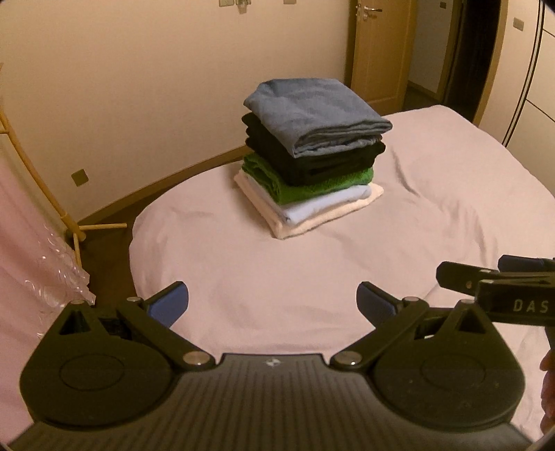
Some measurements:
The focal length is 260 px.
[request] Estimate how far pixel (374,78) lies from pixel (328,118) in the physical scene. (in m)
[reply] Approx. 1.84 metres.
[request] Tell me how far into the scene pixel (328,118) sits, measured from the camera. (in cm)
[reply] Approx. 46 centimetres.
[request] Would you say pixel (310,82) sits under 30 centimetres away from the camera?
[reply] Nope.
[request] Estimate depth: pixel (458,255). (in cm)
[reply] Approx. 50 centimetres.
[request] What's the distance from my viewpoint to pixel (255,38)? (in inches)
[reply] Approx. 48 inches.
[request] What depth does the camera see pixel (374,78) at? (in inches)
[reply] Approx. 71 inches.
